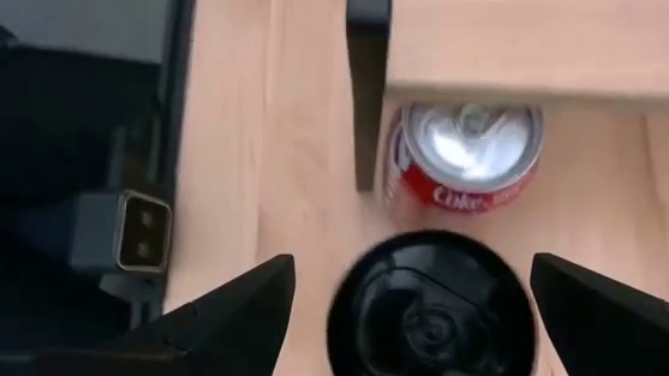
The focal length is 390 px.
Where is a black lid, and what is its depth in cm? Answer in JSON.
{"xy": [430, 329], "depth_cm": 9.9}
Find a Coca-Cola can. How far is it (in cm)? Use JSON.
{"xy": [465, 148], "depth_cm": 14.5}
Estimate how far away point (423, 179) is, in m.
0.149
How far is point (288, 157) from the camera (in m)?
0.269
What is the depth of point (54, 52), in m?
0.281
